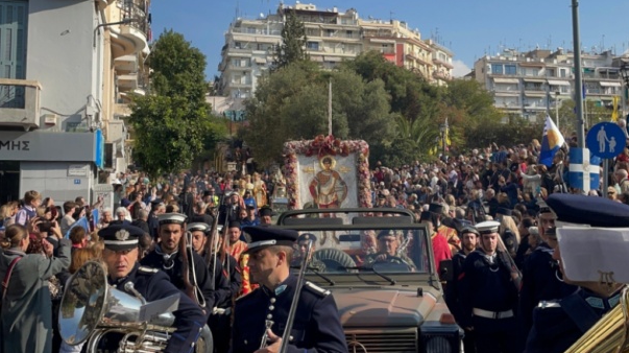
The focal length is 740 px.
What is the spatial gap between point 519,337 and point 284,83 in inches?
1693

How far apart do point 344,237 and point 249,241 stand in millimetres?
2726

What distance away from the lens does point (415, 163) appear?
38.5 m

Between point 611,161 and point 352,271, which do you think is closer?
point 352,271

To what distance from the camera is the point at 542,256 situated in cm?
575

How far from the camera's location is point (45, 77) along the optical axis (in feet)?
63.6

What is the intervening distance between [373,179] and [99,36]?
10993 mm

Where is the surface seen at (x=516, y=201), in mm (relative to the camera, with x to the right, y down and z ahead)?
(4772, 578, 17471)

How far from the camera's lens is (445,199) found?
18256mm

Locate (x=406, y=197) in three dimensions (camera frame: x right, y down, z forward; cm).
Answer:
(274, 64, 2208)

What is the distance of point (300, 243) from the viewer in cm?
672

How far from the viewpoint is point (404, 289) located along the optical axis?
6.12 m

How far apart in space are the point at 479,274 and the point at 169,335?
3.81 meters

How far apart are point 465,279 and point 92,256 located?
11.5 ft

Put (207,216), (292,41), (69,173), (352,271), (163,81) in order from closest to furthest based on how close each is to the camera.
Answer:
1. (352,271)
2. (207,216)
3. (69,173)
4. (163,81)
5. (292,41)

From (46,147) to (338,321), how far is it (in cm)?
1695

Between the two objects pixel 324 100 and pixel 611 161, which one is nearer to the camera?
pixel 611 161

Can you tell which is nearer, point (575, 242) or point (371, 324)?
point (575, 242)

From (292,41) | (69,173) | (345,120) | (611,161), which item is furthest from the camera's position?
(292,41)

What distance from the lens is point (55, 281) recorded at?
23.1 ft

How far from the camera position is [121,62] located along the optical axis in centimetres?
3054

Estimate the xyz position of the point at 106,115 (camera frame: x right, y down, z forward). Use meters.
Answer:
(-7.45, -2.19, 26.49)

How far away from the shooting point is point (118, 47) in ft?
90.1
